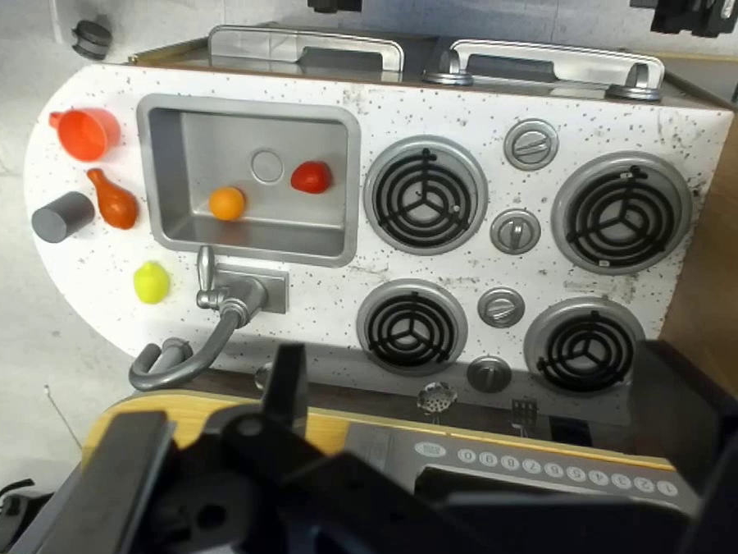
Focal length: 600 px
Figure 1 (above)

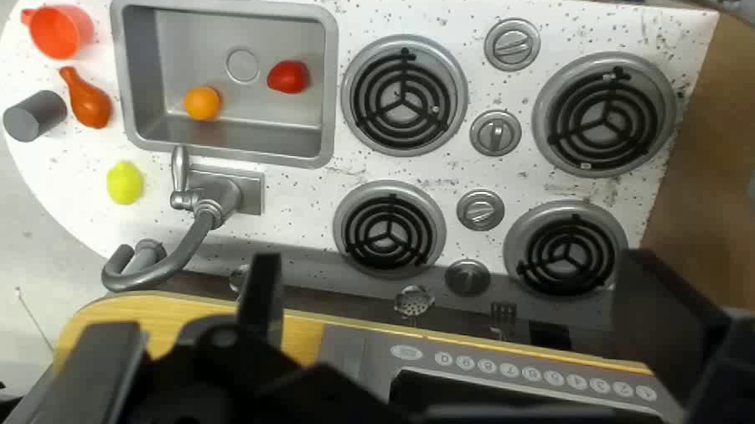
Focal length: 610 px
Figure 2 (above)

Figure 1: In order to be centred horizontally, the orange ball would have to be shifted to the right.
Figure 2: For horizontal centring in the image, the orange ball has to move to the right.
